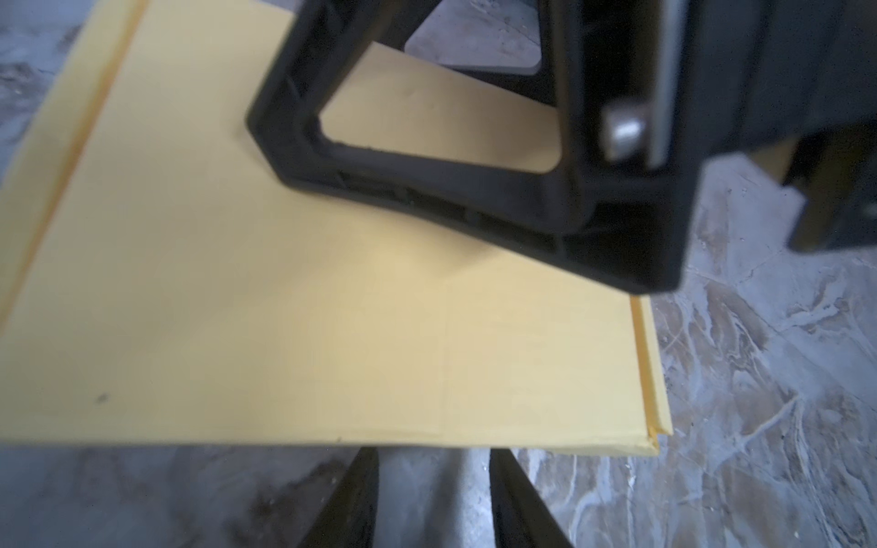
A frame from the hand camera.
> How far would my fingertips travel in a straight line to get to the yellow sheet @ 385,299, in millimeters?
53
